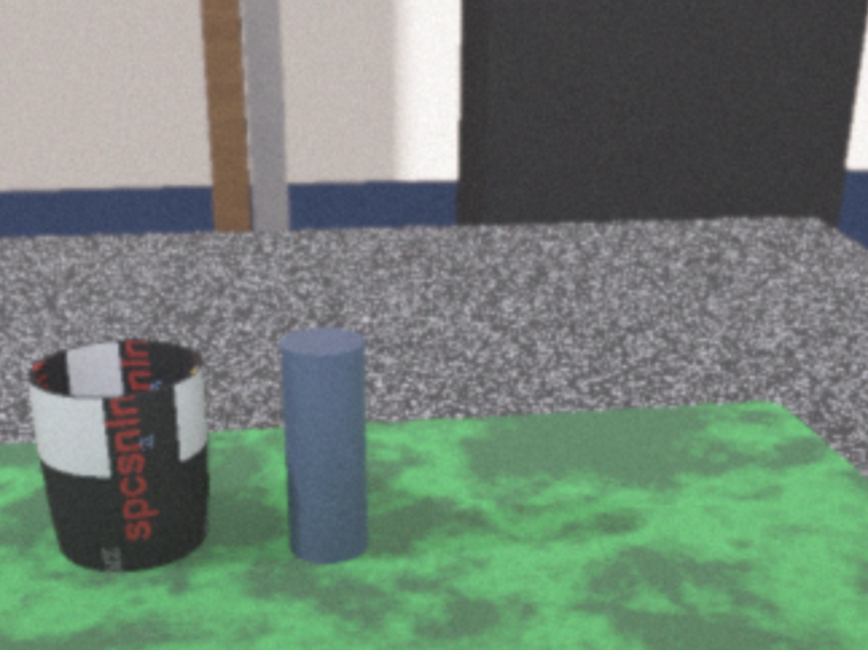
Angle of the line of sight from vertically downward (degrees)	72
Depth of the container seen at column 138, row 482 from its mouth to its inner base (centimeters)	7.0
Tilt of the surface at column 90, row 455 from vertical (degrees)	1
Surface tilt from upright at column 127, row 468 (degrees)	1
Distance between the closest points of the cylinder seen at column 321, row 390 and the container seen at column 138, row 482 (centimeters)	3.1
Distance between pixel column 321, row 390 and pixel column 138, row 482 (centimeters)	7.5
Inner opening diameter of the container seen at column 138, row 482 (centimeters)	6.0
